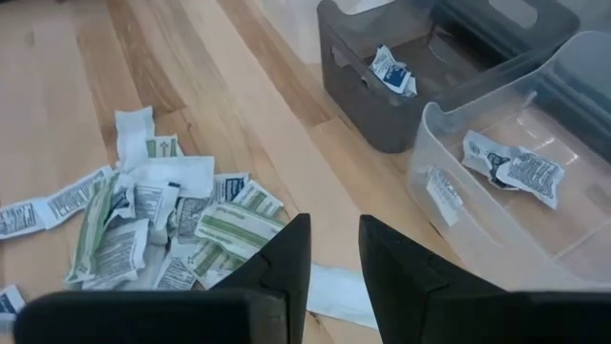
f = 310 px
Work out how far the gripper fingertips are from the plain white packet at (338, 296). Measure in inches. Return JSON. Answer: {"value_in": 5.1}
